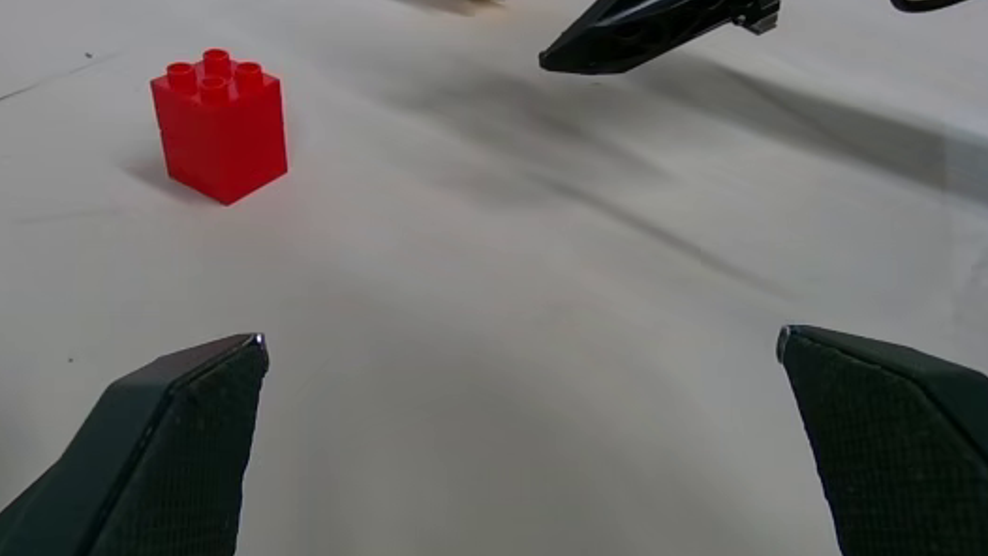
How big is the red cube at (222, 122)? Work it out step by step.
Real size ≈ 4.9 cm
Opposite edges: (208, 51), (238, 199)
Apparent size = √((238 - 208)² + (199 - 51)²) = 151 px
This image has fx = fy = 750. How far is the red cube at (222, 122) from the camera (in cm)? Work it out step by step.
Depth = focal length × real size / apparent size = 750 × 4.9 / 151 = 24.3 cm
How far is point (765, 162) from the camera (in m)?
0.316
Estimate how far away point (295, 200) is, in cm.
27.0
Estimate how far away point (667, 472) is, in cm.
18.4
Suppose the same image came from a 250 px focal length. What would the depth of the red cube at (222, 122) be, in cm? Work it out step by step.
Depth = focal length × real size / apparent size = 250 × 4.9 / 151 = 8.1 cm
